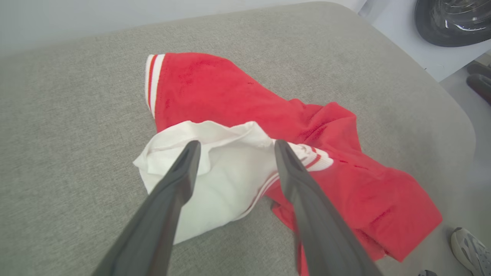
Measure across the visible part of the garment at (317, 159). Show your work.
Real span: about 28.5 cm
Endpoints: (148, 59), (434, 228)
Apparent span = sqrt((434 - 148)^2 + (228 - 59)^2) = 332 px
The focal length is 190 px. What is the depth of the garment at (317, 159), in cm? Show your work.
Distance = focal length * real span / apparent span = 190 * 28.5 / 332 = 16.3 cm
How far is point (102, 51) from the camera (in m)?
0.25
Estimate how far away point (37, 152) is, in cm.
16.3
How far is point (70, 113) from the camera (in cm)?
18.8
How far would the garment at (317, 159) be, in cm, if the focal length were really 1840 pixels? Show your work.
Distance = focal length * real span / apparent span = 1840 * 28.5 / 332 = 158.0 cm
